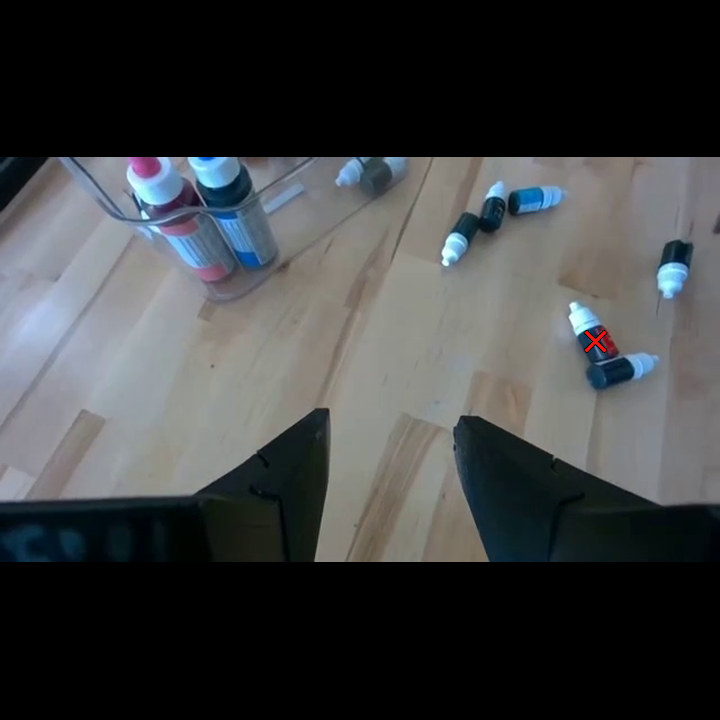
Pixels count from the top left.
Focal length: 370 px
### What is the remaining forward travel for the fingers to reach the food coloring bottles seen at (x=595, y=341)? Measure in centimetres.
15.0 centimeters

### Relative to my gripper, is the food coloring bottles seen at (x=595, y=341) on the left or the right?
Right

